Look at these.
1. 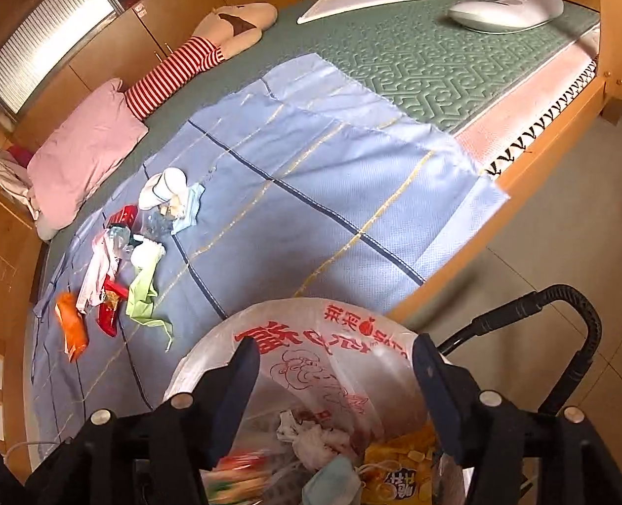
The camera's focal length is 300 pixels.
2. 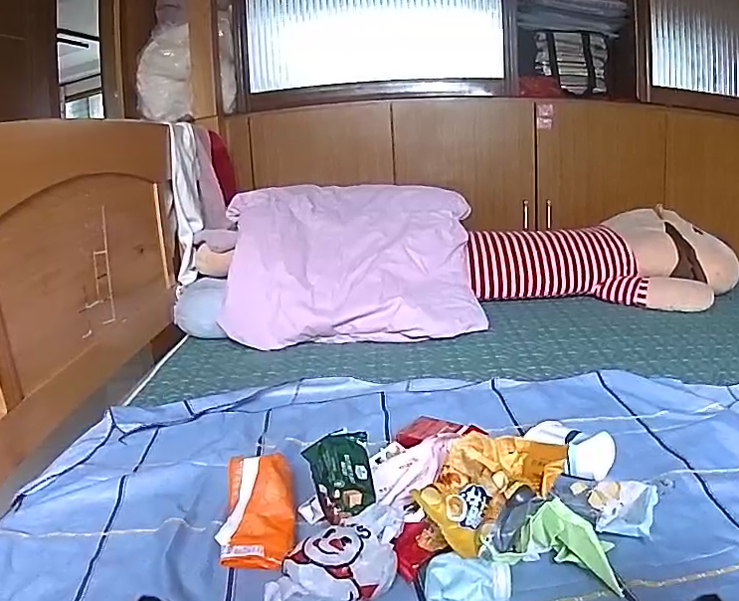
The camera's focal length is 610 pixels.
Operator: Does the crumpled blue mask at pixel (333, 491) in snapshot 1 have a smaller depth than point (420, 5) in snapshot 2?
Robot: yes
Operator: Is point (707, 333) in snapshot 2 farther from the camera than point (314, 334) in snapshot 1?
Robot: yes
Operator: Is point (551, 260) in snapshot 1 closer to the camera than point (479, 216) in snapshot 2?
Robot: yes
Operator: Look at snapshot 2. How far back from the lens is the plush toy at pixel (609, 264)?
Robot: 128.8 cm
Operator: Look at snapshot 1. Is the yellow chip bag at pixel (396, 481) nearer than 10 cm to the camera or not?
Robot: no
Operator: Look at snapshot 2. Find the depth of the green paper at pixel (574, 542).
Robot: 45.2 cm
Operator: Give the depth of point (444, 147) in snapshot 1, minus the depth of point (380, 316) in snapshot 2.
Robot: -77.3 cm
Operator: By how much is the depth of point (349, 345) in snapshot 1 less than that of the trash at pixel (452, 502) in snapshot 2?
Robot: 29.0 cm
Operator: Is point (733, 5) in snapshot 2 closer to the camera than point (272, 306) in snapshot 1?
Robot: no
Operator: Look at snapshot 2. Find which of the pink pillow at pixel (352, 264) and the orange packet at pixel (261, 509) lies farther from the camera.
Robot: the pink pillow
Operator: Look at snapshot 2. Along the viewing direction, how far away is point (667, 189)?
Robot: 159.4 cm
